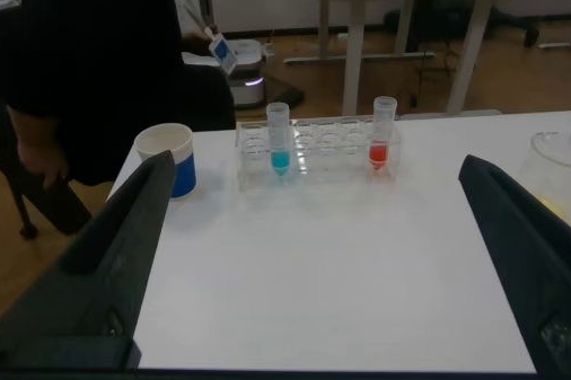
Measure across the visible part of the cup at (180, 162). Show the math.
Actual span ≈ 9.8 cm
Edge pixels: (152, 126), (196, 182)
Span in the image = √((196 − 152)² + (182 − 126)²) = 71 px
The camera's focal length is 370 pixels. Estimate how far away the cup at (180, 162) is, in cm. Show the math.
Distance from the camera = focal length × actual span / span in the image = 370 × 9.8 / 71 = 51.1 cm
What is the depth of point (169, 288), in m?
0.413
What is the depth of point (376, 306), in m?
0.391
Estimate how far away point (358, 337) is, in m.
0.364
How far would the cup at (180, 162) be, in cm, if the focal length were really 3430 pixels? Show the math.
Distance from the camera = focal length × actual span / span in the image = 3430 × 9.8 / 71 = 473.4 cm
